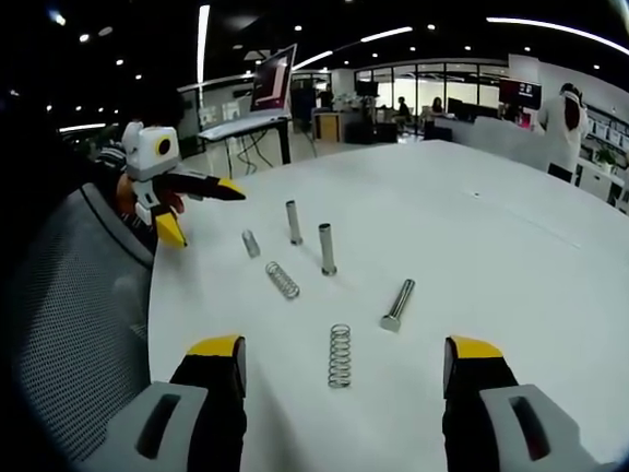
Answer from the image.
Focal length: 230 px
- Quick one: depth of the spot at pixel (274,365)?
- Approx. 16 cm
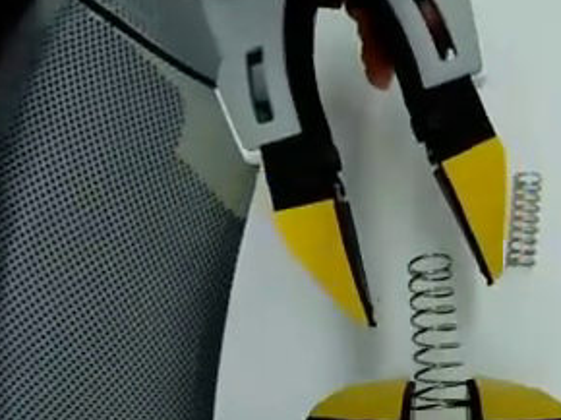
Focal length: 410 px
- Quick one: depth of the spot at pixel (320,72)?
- Approx. 28 cm
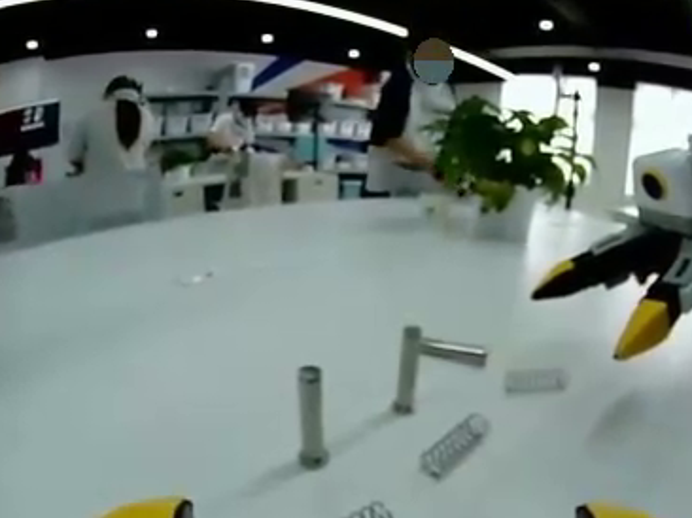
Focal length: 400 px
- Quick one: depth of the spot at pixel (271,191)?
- Approx. 281 cm
